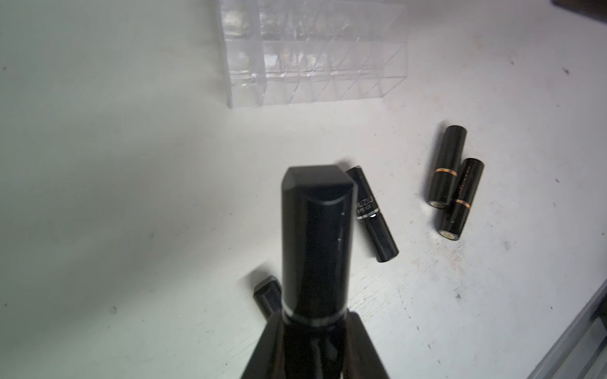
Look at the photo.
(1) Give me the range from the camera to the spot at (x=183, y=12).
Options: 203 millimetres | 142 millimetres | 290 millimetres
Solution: 203 millimetres
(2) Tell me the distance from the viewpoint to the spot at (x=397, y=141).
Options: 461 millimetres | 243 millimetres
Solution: 243 millimetres
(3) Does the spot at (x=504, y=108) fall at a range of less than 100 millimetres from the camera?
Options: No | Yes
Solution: No
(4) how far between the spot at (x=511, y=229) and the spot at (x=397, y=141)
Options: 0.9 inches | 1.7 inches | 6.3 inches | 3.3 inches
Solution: 6.3 inches
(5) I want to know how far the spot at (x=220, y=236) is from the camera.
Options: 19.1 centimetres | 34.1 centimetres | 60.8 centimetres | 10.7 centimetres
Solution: 19.1 centimetres
